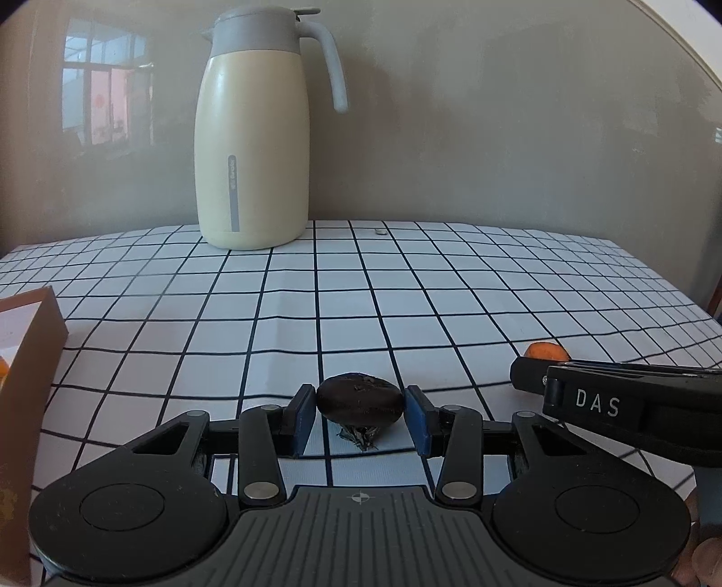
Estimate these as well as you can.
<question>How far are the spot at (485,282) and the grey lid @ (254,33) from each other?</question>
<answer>Roughly 33.9 cm.</answer>
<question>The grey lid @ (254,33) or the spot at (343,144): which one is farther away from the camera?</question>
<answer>The spot at (343,144) is further away.</answer>
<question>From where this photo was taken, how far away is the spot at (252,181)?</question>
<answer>30.0 cm or so.</answer>
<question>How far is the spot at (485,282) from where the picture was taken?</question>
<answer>31.6 cm, roughly.</answer>
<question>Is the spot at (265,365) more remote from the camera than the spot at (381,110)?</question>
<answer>nope</answer>
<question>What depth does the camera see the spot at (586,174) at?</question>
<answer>Roughly 45.7 cm from the viewpoint.</answer>
